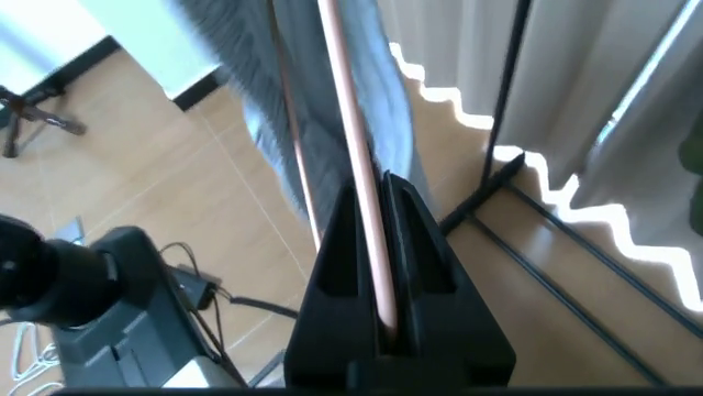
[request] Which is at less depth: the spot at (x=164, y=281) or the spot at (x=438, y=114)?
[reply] the spot at (x=164, y=281)
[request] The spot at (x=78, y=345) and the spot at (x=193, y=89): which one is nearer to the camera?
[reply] the spot at (x=78, y=345)
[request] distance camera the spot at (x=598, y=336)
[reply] about 916 mm
